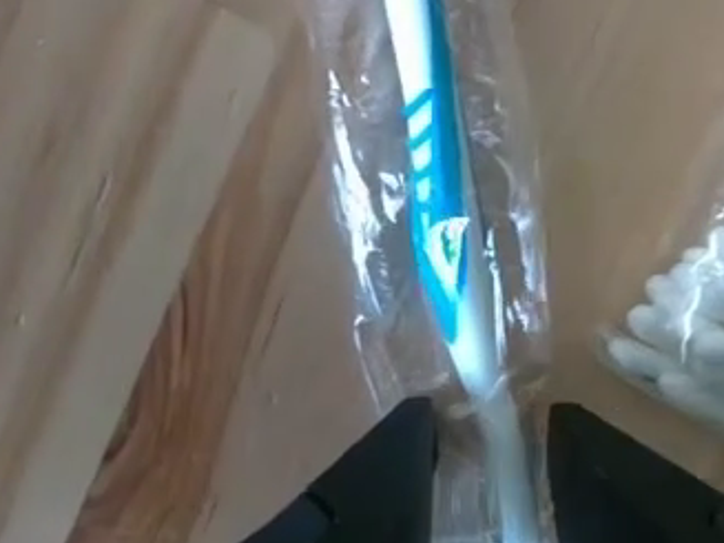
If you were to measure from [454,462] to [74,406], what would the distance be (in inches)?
1.88

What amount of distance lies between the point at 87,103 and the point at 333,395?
0.046 metres

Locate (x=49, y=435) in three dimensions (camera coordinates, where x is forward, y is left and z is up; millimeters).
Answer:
(89, 38, -20)

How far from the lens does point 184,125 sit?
8.8 cm

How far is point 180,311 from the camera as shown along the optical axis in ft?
0.295

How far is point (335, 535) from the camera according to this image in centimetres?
6.4

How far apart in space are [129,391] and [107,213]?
0.85 inches

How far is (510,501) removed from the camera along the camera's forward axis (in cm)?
9.1

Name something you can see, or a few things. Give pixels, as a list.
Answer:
- clear-wrapped blue-and-white toothbrush [448, 244]

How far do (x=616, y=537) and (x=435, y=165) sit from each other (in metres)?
0.046

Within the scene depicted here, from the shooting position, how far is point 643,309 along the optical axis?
0.322ft

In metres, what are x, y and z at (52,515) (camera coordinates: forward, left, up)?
(0.090, 0.038, -0.030)

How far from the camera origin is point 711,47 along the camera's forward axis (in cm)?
9.7

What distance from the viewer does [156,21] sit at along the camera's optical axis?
8.6 centimetres

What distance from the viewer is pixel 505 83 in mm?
90
